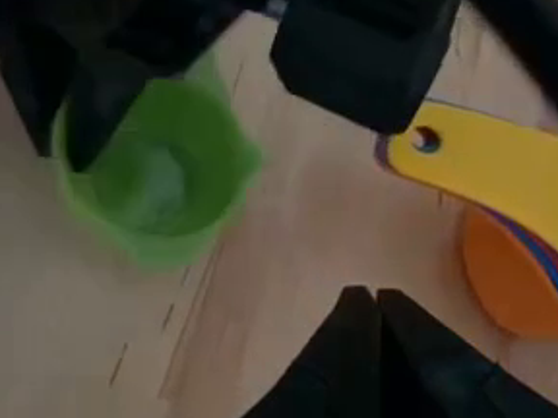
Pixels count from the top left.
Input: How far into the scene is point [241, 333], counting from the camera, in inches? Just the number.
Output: 8.9
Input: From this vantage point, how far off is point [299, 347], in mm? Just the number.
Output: 234
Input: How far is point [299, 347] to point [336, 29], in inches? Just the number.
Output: 5.6
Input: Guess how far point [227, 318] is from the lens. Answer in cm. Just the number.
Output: 22.7
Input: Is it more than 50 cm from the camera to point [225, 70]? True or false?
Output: false
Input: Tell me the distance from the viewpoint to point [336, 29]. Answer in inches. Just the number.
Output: 4.7
